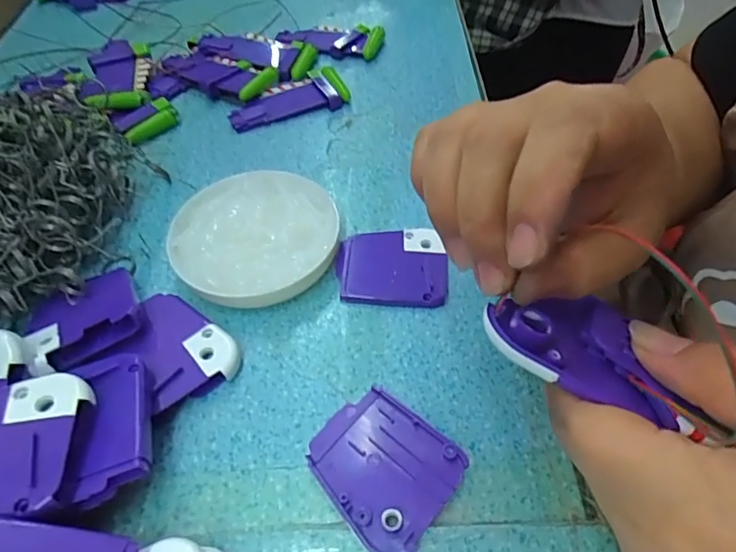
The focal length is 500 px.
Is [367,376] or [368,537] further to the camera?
[367,376]

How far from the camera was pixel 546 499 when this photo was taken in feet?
0.673

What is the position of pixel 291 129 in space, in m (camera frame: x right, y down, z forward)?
(-0.055, -0.107, 0.365)

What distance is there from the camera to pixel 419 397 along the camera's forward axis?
0.770 ft

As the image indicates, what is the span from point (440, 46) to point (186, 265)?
0.961 ft

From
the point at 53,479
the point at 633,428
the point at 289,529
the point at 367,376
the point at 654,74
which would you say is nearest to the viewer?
the point at 633,428

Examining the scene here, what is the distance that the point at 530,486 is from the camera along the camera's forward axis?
0.209 m

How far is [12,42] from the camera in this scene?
44.0 cm

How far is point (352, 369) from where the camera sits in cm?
24.5

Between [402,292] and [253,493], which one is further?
[402,292]

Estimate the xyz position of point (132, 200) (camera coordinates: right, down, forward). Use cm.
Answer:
(-14.8, -4.8, 32.2)

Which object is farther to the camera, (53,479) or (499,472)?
(499,472)

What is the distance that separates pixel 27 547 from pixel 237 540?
0.230ft

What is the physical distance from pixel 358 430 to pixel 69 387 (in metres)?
0.118

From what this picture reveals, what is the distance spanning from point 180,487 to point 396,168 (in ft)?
0.730

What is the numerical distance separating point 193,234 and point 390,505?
173 mm

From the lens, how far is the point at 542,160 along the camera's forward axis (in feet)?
0.427

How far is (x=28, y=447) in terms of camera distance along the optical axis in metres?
0.185

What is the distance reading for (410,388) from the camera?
0.238 meters

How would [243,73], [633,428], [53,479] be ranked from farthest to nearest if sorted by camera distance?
1. [243,73]
2. [53,479]
3. [633,428]

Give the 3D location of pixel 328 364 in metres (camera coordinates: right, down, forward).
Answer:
(-0.019, 0.043, 0.247)

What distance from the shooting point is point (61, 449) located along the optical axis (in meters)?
0.186

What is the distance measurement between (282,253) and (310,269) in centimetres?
2.0
